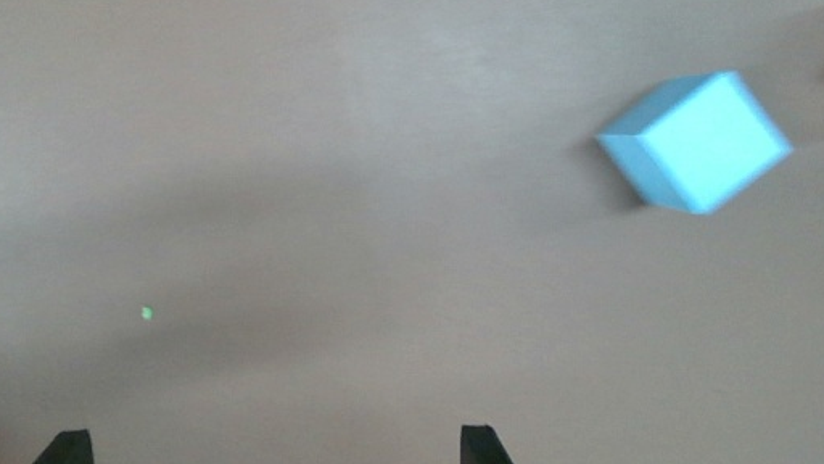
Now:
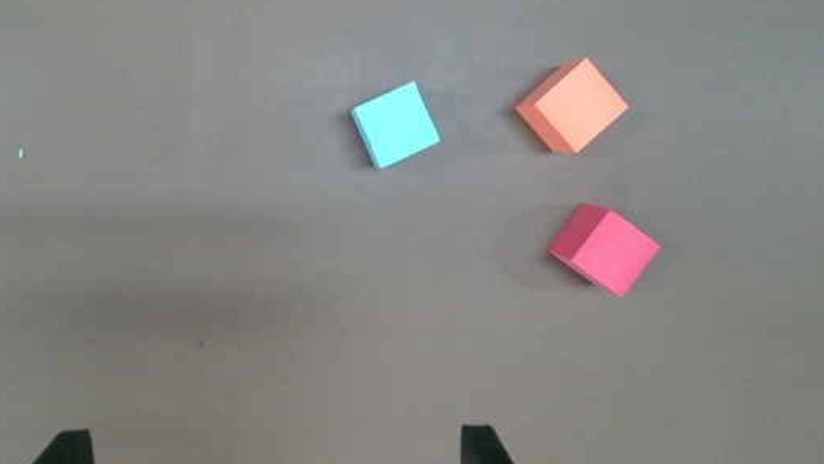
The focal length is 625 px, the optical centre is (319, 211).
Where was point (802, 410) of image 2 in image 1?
out of view
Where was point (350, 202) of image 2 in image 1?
[624, 263]
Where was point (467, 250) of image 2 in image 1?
[810, 289]
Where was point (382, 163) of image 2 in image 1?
[700, 208]
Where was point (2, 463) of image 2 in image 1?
out of view
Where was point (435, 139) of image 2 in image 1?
[777, 151]
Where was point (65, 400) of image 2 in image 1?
out of view
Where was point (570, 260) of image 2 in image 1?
out of view
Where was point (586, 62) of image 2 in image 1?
out of view
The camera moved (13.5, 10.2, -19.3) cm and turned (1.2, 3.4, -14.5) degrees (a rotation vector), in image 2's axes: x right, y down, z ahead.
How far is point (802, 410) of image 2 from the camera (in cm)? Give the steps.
In image 1: out of view, so can't triangulate
Depth by eye ≈ 65.1 cm
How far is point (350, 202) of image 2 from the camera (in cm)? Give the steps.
In image 1: (624, 263)
Lens distortion: small
With the camera's turn undone = (624, 263) rotated by (-1.2, -3.4, 14.5) degrees = (557, 343)
Parallax in x = 557 - 350 = 207 px
Pixels from centre = 557 - 319 = 238 px
Depth = (focal length × move right - pixels from centre × move ahead) / parallax = (625 × 13.5 - 238 × (-19.3)) / 207 = (8437.5 - (-4593.4)) / 207 = 13030.9 / 207 = 63.0 cm
